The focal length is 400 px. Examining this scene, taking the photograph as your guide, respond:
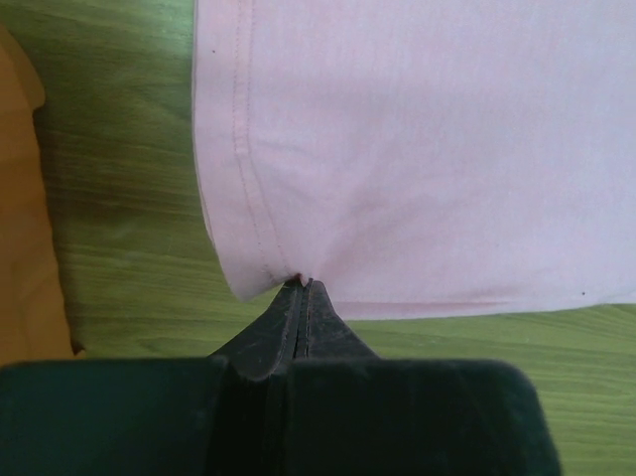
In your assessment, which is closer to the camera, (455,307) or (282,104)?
(282,104)

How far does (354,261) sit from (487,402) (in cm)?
17.0

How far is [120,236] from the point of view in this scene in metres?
0.20

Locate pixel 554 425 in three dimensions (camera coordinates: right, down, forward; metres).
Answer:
(0.167, 0.132, 0.272)

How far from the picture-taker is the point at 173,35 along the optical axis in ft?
0.56

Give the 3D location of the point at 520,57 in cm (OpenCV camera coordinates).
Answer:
(9.0, -8.1, 17.5)

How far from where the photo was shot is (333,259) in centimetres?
19.7

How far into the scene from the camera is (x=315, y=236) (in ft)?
0.63

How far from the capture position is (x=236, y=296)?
0.21 metres

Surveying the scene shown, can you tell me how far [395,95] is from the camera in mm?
176

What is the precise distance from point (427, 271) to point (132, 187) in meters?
0.15

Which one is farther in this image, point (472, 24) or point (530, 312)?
point (530, 312)

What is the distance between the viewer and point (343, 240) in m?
0.20

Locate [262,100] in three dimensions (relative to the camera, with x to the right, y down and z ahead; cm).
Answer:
(-2.4, -6.0, 17.2)

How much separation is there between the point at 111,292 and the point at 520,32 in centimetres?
23.5

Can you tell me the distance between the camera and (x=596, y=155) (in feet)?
0.64

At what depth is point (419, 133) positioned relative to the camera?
0.601 ft

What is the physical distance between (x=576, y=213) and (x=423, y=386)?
0.22 meters

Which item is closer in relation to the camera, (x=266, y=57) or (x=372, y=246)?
(x=266, y=57)

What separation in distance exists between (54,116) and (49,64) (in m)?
0.02

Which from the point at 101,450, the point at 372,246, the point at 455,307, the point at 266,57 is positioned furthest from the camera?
the point at 455,307

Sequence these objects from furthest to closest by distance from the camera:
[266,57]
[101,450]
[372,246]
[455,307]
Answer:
[455,307] > [372,246] > [266,57] > [101,450]

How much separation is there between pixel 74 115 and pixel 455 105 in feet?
0.57
